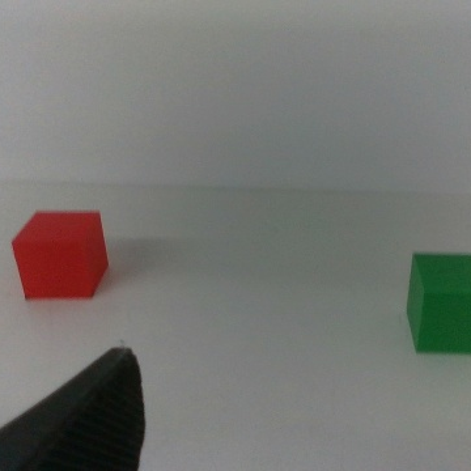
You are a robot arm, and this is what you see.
The red cube at x=60, y=255: how wide?
(A) 7.1 centimeters (B) 2.5 centimeters (C) 4.2 centimeters
(A) 7.1 centimeters
Who's farther from the camera here, the green cube at x=454, y=304 or the red cube at x=60, y=255?
(A) the red cube (B) the green cube
(A) the red cube
